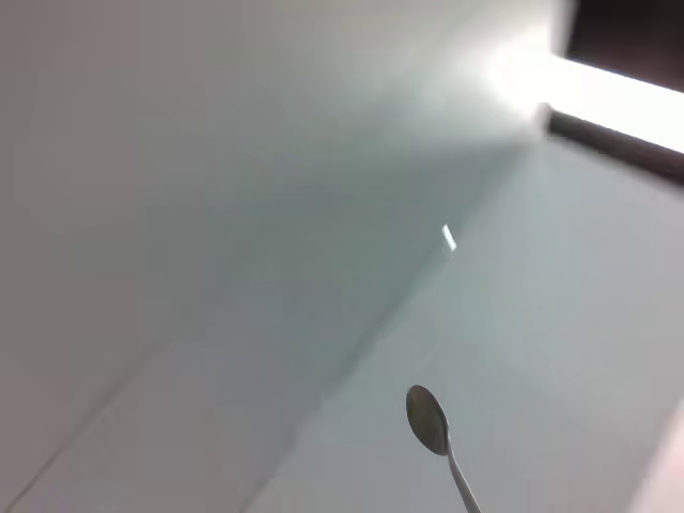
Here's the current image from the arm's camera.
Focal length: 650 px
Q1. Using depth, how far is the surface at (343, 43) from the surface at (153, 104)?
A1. about 19.1 centimetres

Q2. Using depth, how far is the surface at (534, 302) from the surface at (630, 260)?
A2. about 18.4 centimetres

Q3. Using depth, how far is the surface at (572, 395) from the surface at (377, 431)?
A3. about 27.9 centimetres

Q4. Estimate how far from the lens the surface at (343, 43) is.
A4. about 51.6 centimetres

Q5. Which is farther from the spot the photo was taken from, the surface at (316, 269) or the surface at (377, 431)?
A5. the surface at (377, 431)

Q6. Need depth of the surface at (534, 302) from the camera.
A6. about 103.0 centimetres

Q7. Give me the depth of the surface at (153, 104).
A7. about 38.4 centimetres

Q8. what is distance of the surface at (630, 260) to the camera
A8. about 107.2 centimetres

